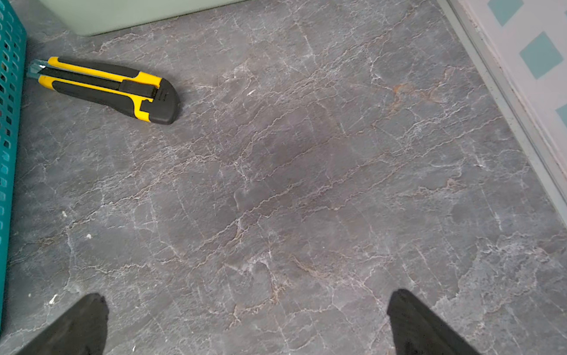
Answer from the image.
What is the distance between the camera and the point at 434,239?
From the viewpoint of this photo, the point at 434,239 is 23.3cm away.
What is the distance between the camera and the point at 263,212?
From the viewpoint of this photo, the point at 263,212 is 23.1cm away.
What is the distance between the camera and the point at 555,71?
From the viewpoint of this photo, the point at 555,71 is 27.9cm away.
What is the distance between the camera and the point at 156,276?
From the viewpoint of this photo, the point at 156,276 is 21.5cm away.
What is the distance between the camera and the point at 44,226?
From the viewpoint of this photo, the point at 44,226 is 22.0cm away.
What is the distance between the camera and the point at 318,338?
From the viewpoint of this photo, the point at 318,338 is 21.3cm away.
